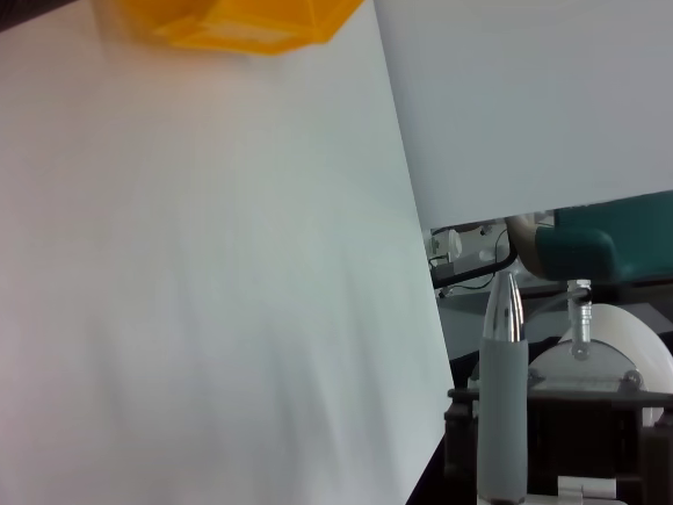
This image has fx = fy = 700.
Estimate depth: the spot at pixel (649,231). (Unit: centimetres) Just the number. 155.8
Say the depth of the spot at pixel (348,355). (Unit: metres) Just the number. 0.550
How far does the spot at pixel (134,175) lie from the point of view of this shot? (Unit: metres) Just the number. 0.356
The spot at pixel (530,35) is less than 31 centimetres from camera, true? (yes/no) No
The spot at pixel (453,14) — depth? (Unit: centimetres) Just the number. 72.0
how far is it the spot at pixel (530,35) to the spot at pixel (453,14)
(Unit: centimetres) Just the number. 8.0
